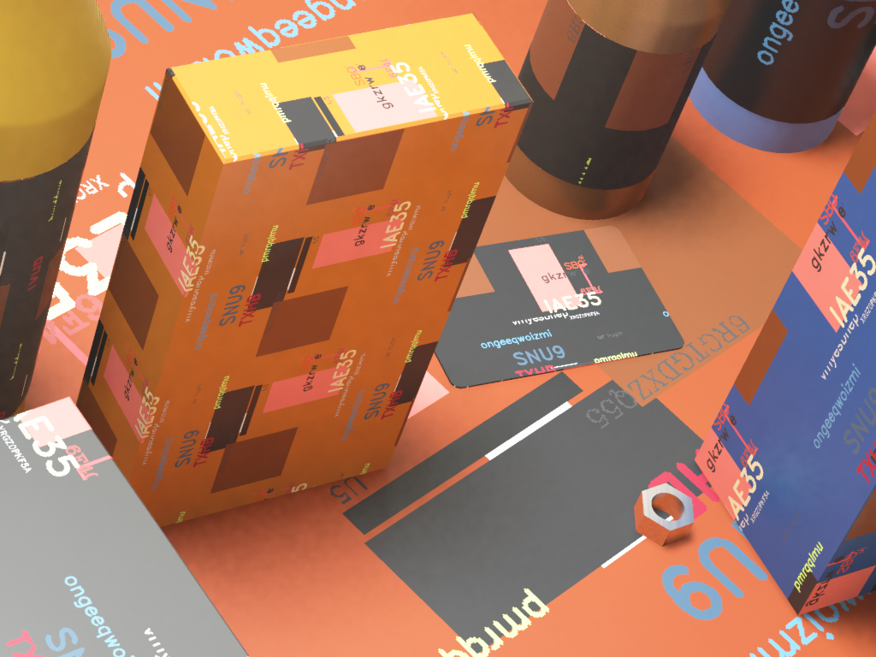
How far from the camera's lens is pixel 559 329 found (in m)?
0.971

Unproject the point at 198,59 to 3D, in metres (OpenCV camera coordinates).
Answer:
(-0.080, -0.090, 1.011)

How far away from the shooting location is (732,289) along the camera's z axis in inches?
39.57

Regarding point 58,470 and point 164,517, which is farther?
point 164,517

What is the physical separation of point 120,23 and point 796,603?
0.983ft

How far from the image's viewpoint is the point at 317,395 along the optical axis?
863 mm

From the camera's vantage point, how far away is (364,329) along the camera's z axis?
84.8 cm

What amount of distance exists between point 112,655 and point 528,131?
0.306 meters

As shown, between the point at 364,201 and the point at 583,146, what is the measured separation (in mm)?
198

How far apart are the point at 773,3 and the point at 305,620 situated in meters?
0.282

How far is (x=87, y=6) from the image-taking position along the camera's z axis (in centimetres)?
77.2

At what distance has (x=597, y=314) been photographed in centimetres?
98.0

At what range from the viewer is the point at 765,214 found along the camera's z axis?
1.033m

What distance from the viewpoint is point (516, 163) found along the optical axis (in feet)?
3.297

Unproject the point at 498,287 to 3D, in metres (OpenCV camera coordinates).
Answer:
(0.019, -0.013, 0.976)

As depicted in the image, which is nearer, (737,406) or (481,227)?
(481,227)

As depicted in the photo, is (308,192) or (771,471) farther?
(771,471)
